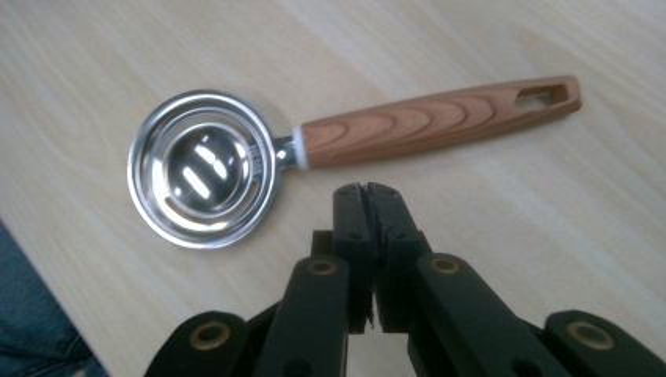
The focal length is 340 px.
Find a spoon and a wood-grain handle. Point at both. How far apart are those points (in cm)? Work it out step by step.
Spoon: pixel (209, 159), depth: about 16.6 cm
Wood-grain handle: pixel (435, 121), depth: about 14.7 cm
Gap across the image: about 10.5 cm
Depth gap = 16.6 - 14.7 = 1.9 cm
Total distance = sqrt(gap across the image^2 + depth gap^2) = sqrt(10.5^2 + 1.9^2) = 10.7 cm
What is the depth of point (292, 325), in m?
0.052
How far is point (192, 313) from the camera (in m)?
0.163
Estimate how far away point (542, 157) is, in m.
0.146
